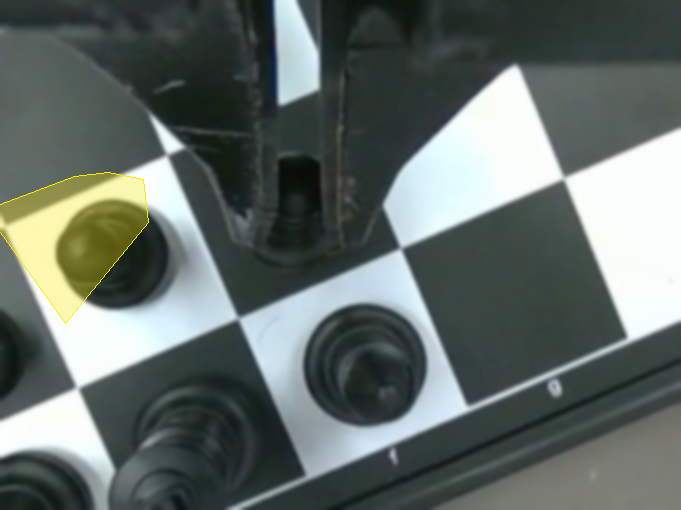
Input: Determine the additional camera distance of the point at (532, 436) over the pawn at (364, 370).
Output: 3.3 cm
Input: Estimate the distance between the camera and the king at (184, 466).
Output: 13.1 cm
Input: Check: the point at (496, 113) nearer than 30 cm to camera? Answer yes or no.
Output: yes
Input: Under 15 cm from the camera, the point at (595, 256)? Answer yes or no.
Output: no
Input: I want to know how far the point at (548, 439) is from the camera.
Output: 18.4 cm
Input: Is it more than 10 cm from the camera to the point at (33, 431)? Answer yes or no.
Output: yes
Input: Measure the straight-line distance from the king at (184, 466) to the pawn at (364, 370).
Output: 3.6 cm
